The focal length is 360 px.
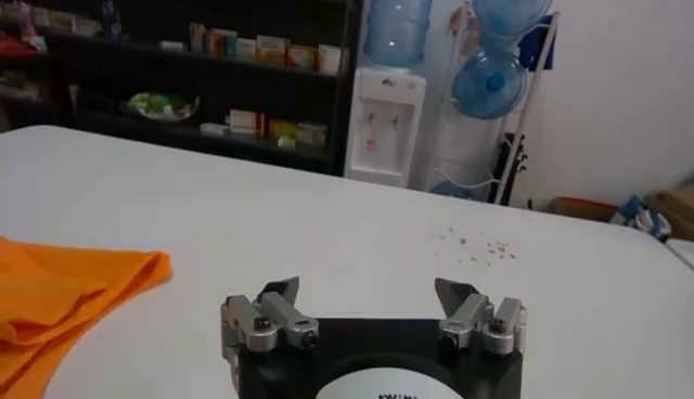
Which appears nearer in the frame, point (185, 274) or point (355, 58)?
point (185, 274)

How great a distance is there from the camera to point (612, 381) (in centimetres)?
32.9

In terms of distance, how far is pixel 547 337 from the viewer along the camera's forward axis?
0.369 metres

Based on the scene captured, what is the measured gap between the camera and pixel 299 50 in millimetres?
1681

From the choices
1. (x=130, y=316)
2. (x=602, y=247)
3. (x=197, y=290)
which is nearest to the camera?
(x=130, y=316)

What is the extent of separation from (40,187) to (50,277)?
0.239 metres

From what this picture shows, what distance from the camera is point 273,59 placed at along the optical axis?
1.700 m

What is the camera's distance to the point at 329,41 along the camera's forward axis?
1.719 metres

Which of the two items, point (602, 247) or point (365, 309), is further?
point (602, 247)

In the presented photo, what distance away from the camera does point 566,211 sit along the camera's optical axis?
1.853 m

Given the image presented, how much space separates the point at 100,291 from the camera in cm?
34.9

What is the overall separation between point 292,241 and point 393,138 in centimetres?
116.1

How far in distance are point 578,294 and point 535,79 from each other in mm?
1176

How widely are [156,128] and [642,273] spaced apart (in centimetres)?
193.6

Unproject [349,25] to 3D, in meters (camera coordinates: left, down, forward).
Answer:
(0.006, -0.735, 1.479)

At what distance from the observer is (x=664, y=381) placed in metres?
0.337

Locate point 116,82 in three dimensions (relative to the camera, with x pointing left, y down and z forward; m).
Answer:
(1.304, -0.670, 1.979)

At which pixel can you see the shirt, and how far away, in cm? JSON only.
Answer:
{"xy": [64, 293], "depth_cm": 34.3}
